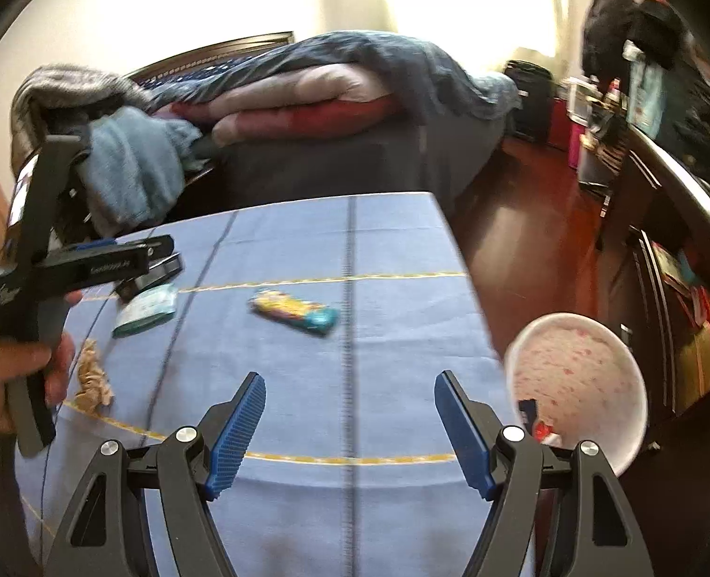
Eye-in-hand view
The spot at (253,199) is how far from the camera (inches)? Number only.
31.3

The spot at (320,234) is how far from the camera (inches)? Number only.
12.4

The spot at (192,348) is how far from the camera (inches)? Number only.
8.6

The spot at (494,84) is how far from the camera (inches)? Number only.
39.0

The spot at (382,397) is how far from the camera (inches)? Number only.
7.1

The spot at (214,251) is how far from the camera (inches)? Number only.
12.5

